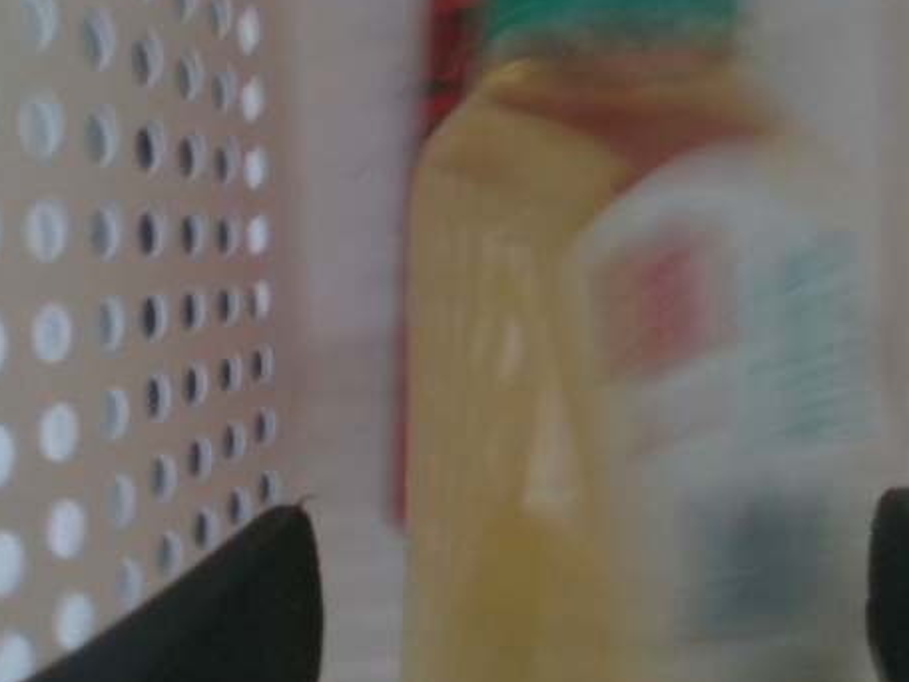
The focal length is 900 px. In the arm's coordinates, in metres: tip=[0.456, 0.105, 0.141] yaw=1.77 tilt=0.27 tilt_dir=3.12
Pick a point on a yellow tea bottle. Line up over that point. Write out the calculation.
Yellow tea bottle: at (583, 355)
Where the gripper would land: (580, 521)
Offset right in the picture: about 0.002 m
Offset up in the picture: about 0.026 m
Picture right, in the arm's axes = (cos(yaw), sin(yaw)) = (cos(1.77), sin(1.77)) = (-0.198, 0.980)
Picture up, in the arm's axes = (-sin(yaw), cos(yaw)) = (-0.980, -0.198)
Move = offset right * picture right + offset up * picture up = 0.002 * (-0.198, 0.980) + 0.026 * (-0.980, -0.198) = (-0.026, -0.003) m
Goal = tip + move = (0.456, 0.105) + (-0.026, -0.003) = (0.430, 0.102) m
Distance to move = sqrt((-0.026)^2 + (-0.003)^2) = 0.026 m
Already lined up (within 0.02 m)? 0.026 >= 0.02, so no
